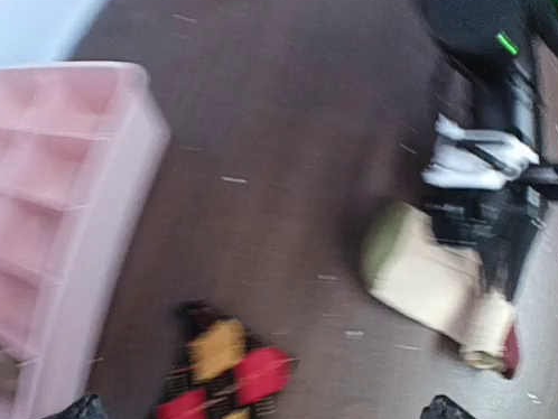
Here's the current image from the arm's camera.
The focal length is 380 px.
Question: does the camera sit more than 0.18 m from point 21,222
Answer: yes

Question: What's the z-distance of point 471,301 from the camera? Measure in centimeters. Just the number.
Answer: 25.8

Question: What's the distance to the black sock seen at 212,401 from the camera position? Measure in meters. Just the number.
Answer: 0.249

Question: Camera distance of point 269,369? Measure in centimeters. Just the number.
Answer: 25.1

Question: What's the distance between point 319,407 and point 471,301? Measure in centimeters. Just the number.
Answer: 13.9

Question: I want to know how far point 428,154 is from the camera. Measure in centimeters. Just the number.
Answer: 30.3

